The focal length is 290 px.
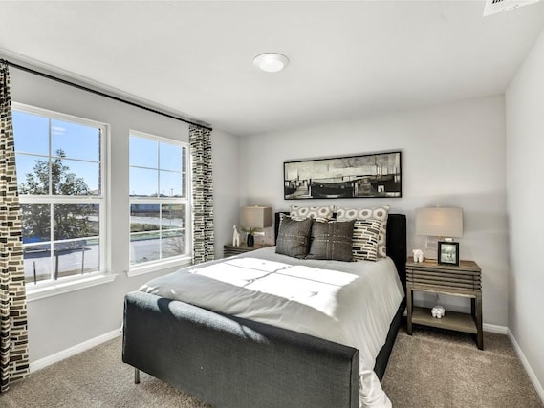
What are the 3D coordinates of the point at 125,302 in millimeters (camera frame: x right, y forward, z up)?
(-1088, 2206, -733)

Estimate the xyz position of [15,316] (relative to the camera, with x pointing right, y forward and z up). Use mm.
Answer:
(-1925, 2238, -848)

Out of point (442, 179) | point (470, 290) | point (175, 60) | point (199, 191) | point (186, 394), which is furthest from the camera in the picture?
point (199, 191)

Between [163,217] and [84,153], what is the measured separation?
1098 millimetres

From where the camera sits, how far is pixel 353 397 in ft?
4.56

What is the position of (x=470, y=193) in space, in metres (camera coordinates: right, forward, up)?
(2.14, 3.14, 0.11)

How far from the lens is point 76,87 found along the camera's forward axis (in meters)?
2.69

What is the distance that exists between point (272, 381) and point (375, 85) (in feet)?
8.54

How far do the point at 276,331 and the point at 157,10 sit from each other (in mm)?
1975

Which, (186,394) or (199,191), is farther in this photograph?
(199,191)

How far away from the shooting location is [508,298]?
2.95 m

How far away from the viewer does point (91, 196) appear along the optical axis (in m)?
2.89

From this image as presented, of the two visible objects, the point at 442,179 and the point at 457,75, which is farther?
the point at 442,179

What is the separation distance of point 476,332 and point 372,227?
4.31 ft

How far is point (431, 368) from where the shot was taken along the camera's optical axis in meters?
2.37

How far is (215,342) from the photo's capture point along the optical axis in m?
1.77

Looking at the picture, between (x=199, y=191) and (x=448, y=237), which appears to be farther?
(x=199, y=191)

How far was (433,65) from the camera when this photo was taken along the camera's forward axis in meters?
2.40

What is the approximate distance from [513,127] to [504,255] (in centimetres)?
128

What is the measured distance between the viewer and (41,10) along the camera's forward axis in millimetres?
1765

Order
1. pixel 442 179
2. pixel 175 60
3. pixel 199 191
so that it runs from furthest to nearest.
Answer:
pixel 199 191 → pixel 442 179 → pixel 175 60

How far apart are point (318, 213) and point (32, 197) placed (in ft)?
9.35

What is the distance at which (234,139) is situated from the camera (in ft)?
15.5
